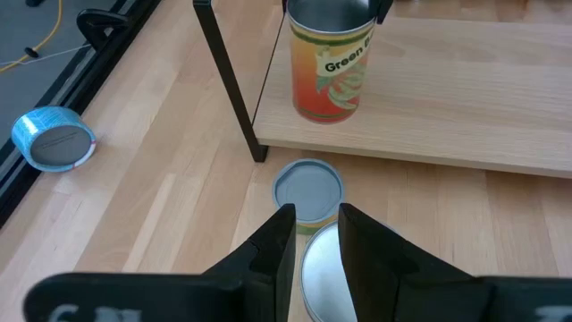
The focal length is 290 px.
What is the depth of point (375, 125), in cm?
27.5
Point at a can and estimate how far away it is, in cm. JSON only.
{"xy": [332, 23], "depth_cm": 20.9}
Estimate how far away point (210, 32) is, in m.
0.174
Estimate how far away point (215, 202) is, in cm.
29.4
